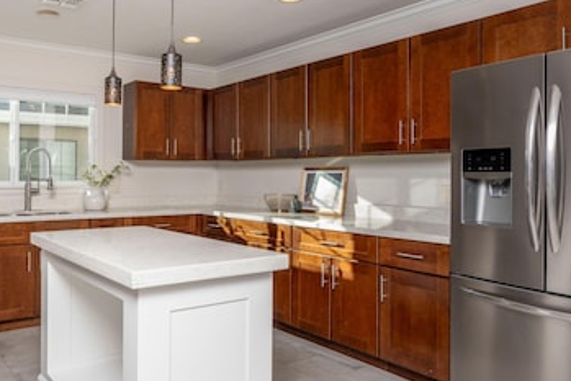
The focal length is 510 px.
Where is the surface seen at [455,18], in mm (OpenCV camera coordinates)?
(1138, -1185, 3723)

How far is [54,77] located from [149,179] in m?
1.43

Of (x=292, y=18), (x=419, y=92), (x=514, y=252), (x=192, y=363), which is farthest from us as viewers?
(x=292, y=18)

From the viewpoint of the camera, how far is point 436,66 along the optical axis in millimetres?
3361

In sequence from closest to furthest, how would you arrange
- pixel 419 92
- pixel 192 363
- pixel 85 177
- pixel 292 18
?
pixel 192 363
pixel 419 92
pixel 292 18
pixel 85 177

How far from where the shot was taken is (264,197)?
16.2 ft

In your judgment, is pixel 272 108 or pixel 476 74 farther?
pixel 272 108

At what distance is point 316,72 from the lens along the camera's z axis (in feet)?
13.6

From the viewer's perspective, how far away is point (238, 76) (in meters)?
5.62

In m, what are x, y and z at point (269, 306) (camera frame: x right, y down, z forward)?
(-0.08, 0.49, 2.18)

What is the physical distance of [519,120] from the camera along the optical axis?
8.63ft

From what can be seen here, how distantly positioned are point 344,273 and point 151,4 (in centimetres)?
233

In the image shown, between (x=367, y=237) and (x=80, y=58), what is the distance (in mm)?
3241

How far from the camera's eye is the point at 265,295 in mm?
2159

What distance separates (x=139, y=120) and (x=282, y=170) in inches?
58.8

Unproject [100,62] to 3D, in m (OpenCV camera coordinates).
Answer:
(-1.85, -1.28, 4.85)

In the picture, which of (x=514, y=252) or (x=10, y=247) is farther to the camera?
(x=10, y=247)

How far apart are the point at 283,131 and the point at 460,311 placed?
219 centimetres

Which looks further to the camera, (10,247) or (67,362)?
(10,247)

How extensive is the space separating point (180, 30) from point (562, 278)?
10.6 ft

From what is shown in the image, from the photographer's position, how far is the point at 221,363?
6.61ft

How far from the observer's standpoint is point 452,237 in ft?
9.63

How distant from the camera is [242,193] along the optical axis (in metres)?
5.52
